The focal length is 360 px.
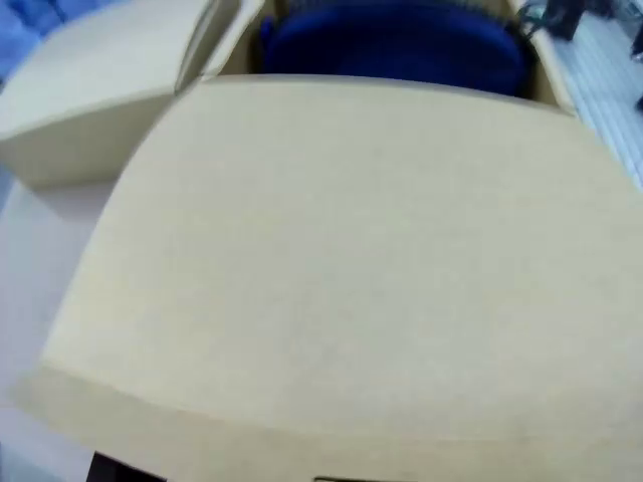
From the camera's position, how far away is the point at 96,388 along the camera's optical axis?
101 millimetres

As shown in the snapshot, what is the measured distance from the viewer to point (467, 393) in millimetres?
97

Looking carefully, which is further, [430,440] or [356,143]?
[356,143]

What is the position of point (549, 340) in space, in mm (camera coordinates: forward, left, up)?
(102, -75, -31)

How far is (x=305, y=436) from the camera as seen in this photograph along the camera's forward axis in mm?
94

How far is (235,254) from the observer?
0.447 ft

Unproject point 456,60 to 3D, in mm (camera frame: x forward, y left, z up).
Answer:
(238, -102, 140)

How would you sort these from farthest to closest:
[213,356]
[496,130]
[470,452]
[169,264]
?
[496,130], [169,264], [213,356], [470,452]

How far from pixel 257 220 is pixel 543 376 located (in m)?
0.12

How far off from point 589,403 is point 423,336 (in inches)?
2.47

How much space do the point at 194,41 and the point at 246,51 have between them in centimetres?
4.3

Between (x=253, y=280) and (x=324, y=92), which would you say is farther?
(x=324, y=92)

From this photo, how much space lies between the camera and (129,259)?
13.7 centimetres

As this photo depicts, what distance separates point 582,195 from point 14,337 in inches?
17.39

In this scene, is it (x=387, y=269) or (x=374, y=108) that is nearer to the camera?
(x=387, y=269)

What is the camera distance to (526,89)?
9.43 inches

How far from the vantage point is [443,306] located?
0.378ft

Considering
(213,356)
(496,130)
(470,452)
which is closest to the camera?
(470,452)

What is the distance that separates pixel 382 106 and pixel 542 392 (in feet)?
0.51

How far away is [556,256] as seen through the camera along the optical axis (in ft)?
0.39

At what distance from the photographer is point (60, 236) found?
287 mm

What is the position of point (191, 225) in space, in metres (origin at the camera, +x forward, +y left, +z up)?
(0.146, 0.054, 0.009)
